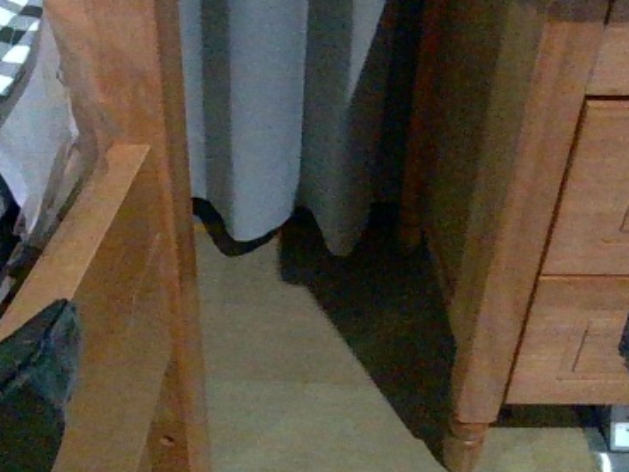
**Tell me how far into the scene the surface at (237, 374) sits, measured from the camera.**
76.5 centimeters, roughly.

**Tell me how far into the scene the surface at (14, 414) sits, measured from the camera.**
8.3 centimeters, roughly.

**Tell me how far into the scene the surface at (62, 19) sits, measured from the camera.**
33.5 centimeters, roughly.

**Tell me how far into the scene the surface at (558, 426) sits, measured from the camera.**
72.5 centimeters, roughly.

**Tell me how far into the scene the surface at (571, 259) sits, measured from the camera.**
50.4 centimeters, roughly.

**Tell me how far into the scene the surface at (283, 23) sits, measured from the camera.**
74.4 centimeters, roughly.

